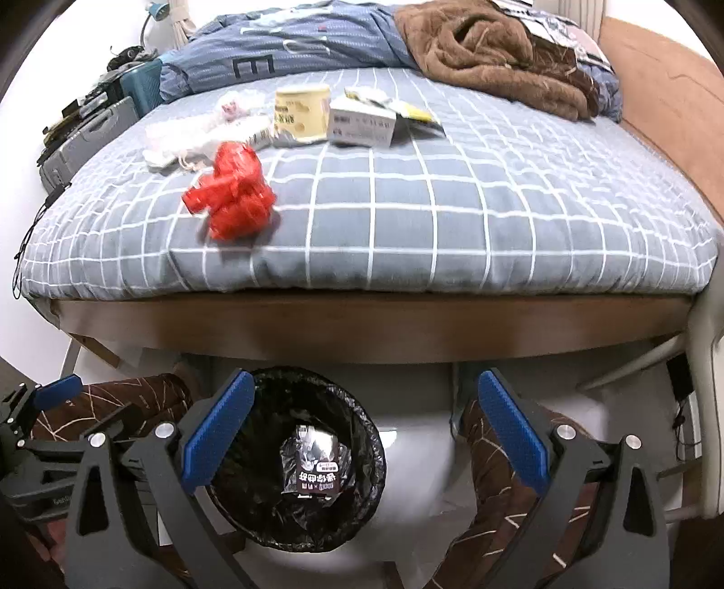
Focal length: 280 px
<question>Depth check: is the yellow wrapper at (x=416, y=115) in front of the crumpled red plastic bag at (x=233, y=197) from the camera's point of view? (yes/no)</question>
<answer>No.</answer>
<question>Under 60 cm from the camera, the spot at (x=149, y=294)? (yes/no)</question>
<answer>Yes.</answer>
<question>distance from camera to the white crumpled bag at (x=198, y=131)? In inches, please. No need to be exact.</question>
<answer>Roughly 11 in from the viewpoint.</answer>
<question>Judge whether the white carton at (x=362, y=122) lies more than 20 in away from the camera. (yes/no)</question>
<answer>No.</answer>
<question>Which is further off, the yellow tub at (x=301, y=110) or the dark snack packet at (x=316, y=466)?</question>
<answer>That would be the dark snack packet.</answer>
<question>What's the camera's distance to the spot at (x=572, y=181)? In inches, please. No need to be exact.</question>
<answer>The spot at (x=572, y=181) sits about 10 in away.</answer>
